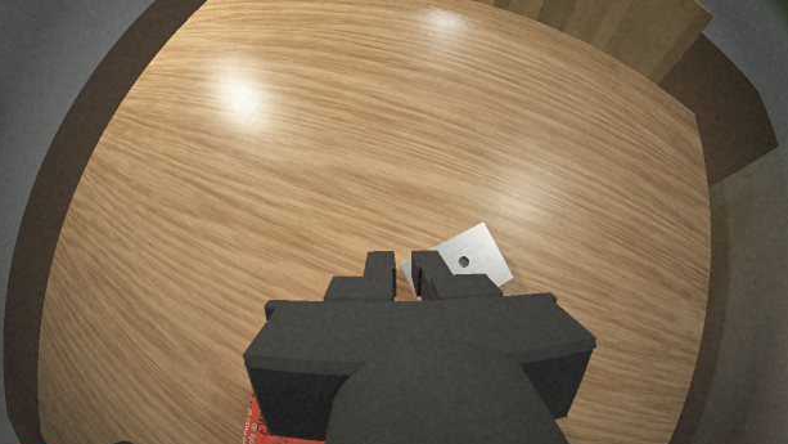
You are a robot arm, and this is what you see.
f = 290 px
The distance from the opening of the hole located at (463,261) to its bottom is 8 millimeters.
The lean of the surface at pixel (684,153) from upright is 90 deg.
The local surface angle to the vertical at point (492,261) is 90 deg.
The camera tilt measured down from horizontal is 73 deg.
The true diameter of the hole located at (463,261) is 8 millimeters.
